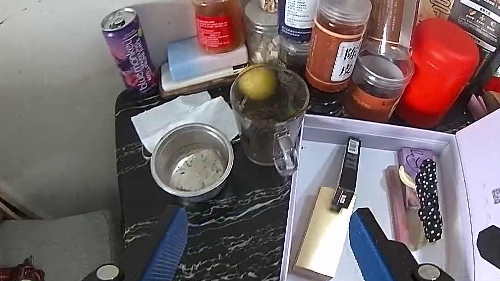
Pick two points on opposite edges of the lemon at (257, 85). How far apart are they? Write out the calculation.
Actual span ≈ 4.6 cm
Opposite edges: (254, 68), (260, 100)
Span in the image = √((260 − 254)² + (100 − 68)²) = 33 px
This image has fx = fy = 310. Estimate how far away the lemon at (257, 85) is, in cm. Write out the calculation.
Distance = focal length × actual span / span in the image = 310 × 4.6 / 33 = 43.2 cm
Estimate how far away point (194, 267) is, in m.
0.326
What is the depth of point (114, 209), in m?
0.785
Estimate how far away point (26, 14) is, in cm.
31.7
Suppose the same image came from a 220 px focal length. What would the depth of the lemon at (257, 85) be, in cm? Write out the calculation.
Distance = focal length × actual span / span in the image = 220 × 4.6 / 33 = 30.7 cm
